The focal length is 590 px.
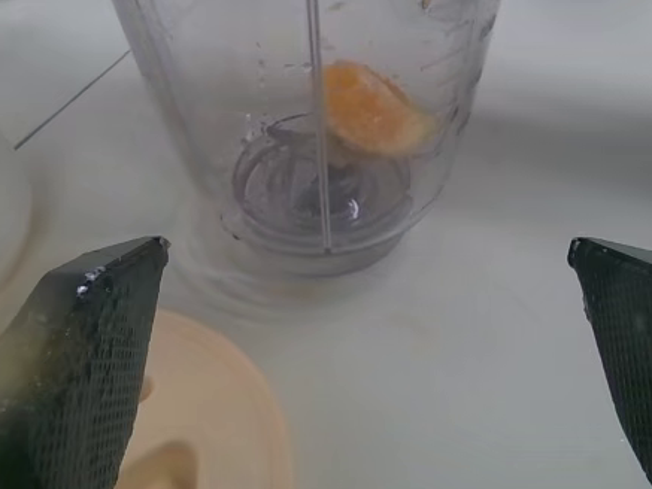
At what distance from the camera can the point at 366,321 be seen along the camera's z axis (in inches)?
8.52

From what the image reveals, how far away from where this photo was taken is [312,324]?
0.711 ft

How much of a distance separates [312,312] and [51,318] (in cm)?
15.8

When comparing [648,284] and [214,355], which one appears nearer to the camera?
[648,284]

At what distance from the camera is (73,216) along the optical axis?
0.860ft

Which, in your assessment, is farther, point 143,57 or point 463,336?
point 463,336

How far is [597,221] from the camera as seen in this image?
0.244 meters

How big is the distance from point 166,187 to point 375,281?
0.364 feet

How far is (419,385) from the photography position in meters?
0.197

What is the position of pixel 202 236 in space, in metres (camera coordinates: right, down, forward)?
(-0.053, -0.004, 0.251)

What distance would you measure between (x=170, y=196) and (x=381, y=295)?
11.1 centimetres

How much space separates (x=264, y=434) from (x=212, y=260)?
0.083 metres

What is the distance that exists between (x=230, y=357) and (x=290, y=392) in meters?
0.024

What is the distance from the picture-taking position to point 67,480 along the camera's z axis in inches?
2.45

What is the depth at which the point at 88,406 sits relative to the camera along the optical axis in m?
0.067

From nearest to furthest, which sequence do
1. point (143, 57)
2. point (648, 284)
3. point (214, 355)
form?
point (648, 284) < point (143, 57) < point (214, 355)

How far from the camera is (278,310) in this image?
221 mm

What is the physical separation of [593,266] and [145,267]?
0.227 feet

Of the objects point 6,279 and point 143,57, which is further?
point 6,279

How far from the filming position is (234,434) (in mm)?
179

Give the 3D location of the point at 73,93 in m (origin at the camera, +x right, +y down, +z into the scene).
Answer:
(-0.146, -0.088, 0.332)

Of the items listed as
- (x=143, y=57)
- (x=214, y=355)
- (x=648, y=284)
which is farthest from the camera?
(x=214, y=355)

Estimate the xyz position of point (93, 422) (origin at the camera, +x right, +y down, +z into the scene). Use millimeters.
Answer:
(-27, 21, 68)
